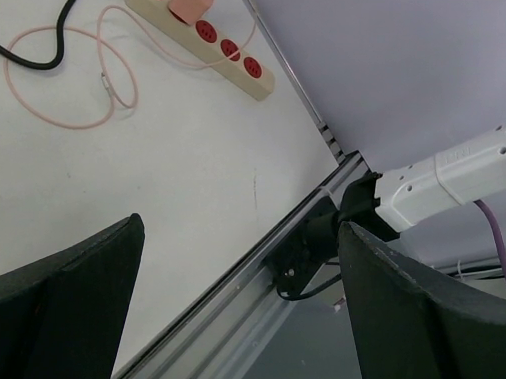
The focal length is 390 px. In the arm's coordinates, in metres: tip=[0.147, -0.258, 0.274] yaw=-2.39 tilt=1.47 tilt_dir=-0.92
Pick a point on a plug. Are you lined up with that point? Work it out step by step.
Plug: pixel (191, 1)
Spot straight below the gripper: (29, 323)
Offset right in the picture ≈ 0.058 m
Offset up in the picture ≈ 0.400 m
Picture right, in the arm's axes = (cos(yaw), sin(yaw)) = (cos(-2.39), sin(-2.39)) = (-0.731, -0.683)
Picture up, in the arm's axes = (-sin(yaw), cos(yaw)) = (0.683, -0.731)
Move = offset right * picture right + offset up * picture up = 0.058 * (-0.731, -0.683) + 0.400 * (0.683, -0.731) = (0.231, -0.332) m
Goal = tip + move = (0.147, -0.258) + (0.231, -0.332) = (0.378, -0.590) m
Length of the move = sqrt(0.231^2 + (-0.332)^2) = 0.404 m
Lined up (within 0.02 m)? 0.404 >= 0.02, so no
